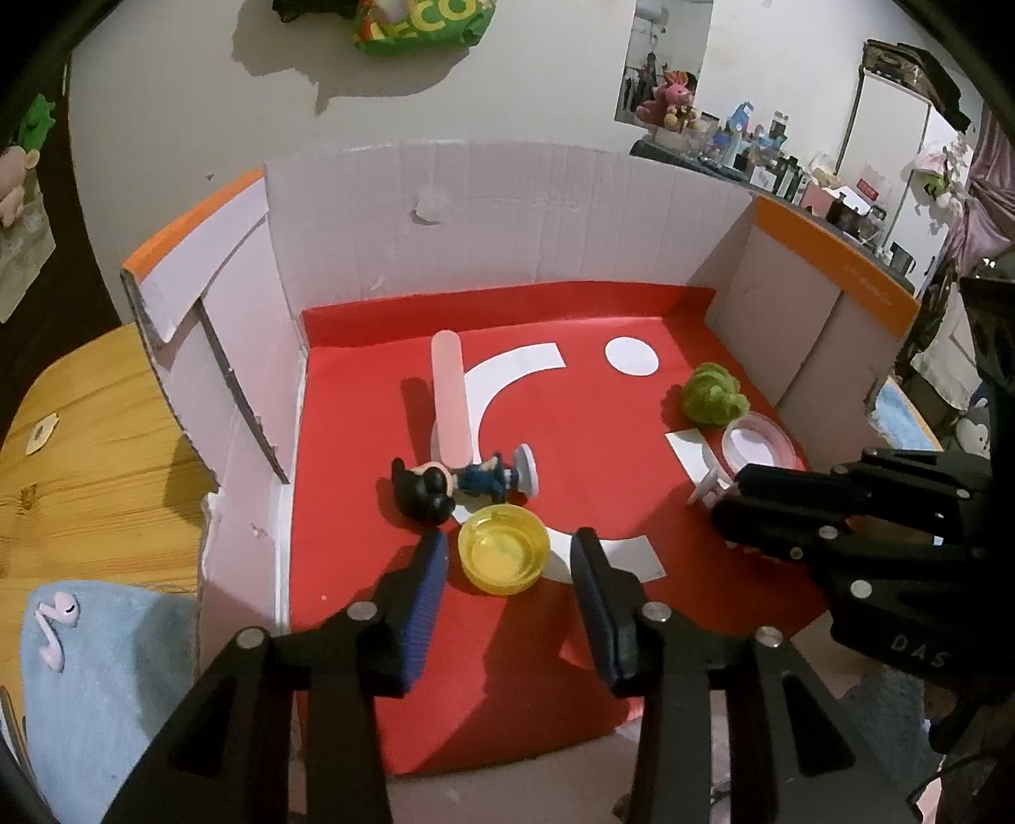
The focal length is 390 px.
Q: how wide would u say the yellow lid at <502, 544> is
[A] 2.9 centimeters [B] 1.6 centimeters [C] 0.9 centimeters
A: [A]
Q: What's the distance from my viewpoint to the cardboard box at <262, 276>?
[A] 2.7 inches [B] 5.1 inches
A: [B]
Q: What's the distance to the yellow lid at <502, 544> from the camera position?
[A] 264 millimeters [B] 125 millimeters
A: [B]
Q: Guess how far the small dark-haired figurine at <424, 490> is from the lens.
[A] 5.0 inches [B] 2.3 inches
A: [A]
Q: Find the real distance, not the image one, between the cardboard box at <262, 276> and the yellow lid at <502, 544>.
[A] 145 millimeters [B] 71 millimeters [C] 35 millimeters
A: [A]
